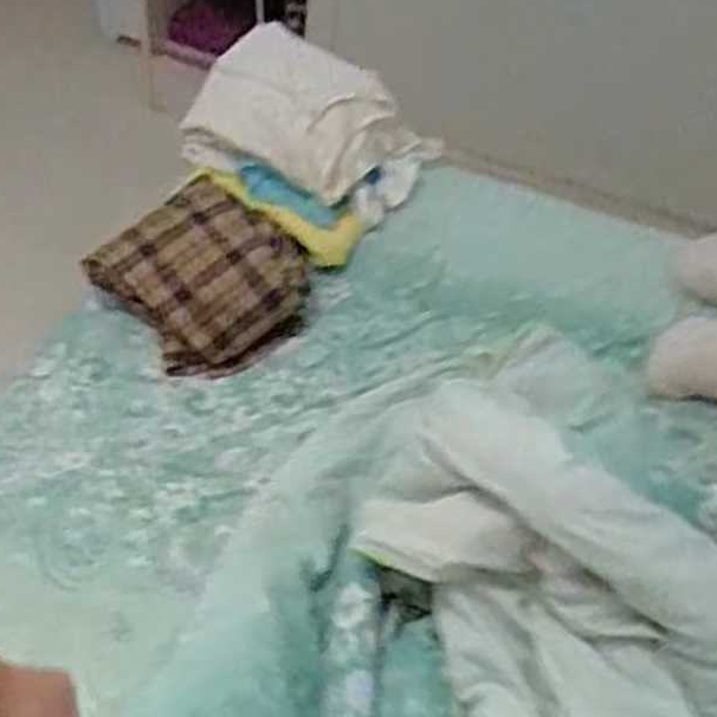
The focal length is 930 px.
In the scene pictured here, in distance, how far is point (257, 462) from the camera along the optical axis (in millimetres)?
1099

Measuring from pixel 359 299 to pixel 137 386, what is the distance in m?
0.329

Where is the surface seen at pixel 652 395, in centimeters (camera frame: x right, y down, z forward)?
(38.5, 4.9, 123.9)

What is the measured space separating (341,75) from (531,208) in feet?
1.141

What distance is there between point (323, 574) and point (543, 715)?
26.3cm

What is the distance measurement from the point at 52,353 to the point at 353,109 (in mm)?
554

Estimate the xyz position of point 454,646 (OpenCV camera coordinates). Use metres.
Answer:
(0.090, 0.268, 0.859)

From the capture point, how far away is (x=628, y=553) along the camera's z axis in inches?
31.60

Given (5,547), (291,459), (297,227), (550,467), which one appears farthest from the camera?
(297,227)

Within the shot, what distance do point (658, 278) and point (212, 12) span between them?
1562 mm

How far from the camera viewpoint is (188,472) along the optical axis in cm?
107.6

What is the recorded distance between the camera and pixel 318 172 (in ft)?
4.332

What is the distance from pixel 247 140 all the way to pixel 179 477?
57.1 centimetres

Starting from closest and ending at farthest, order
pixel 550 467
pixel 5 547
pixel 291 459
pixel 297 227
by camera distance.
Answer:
pixel 550 467
pixel 5 547
pixel 291 459
pixel 297 227

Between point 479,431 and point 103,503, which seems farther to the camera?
point 103,503

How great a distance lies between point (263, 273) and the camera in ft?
3.917

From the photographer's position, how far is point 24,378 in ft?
3.732

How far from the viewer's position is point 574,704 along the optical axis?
0.827 meters

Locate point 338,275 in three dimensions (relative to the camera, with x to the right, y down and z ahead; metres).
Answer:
(-0.028, -0.117, 1.321)

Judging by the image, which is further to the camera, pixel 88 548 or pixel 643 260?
pixel 643 260

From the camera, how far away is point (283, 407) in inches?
45.54

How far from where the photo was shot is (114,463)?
1.075 m

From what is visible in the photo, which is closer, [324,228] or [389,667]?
[389,667]
